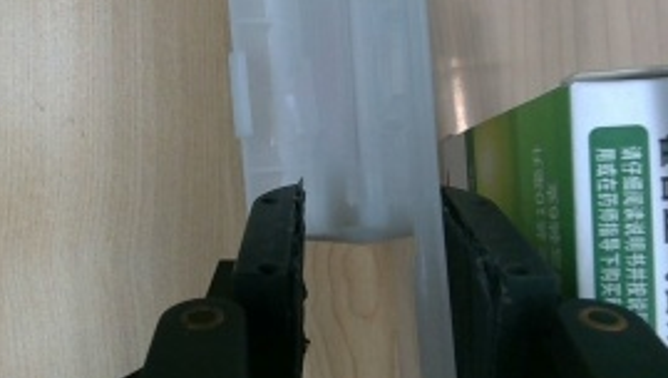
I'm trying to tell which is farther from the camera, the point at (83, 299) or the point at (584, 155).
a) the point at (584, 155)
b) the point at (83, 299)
b
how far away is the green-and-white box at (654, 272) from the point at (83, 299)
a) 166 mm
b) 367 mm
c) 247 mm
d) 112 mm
a
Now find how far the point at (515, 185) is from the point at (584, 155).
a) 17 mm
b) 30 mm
a
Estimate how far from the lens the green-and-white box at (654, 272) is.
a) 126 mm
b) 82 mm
b
